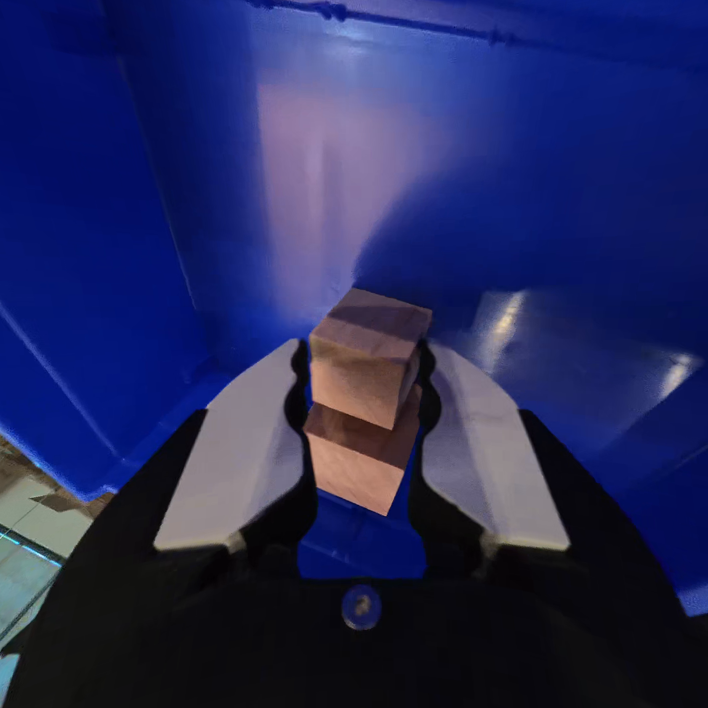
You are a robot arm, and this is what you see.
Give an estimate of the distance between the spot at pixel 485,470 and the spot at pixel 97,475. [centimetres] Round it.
21
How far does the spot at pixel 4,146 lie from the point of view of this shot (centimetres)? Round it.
11
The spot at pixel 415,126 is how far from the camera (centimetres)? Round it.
11
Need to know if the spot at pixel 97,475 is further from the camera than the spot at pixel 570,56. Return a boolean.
True
